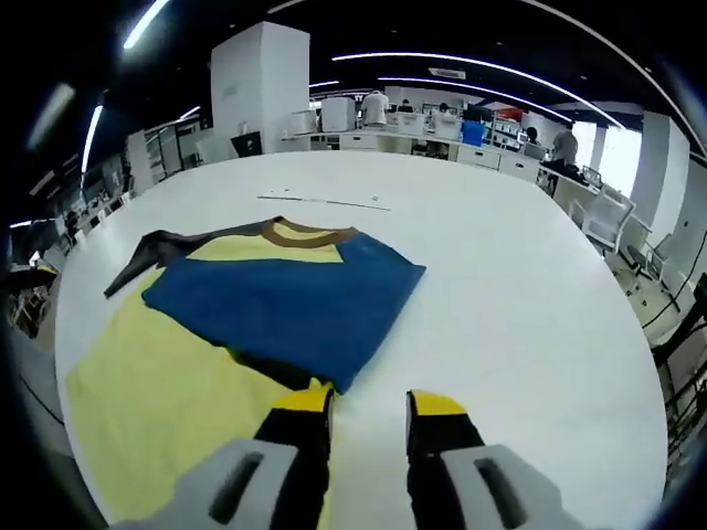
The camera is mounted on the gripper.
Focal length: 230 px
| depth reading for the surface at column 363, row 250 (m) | 0.26 |
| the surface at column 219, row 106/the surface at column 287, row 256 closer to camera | surface at column 287, row 256 |
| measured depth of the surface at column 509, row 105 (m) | 3.72 |
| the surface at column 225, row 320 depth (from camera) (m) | 0.18 |
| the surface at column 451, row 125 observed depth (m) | 1.75 |
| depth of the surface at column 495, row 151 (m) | 1.63 |
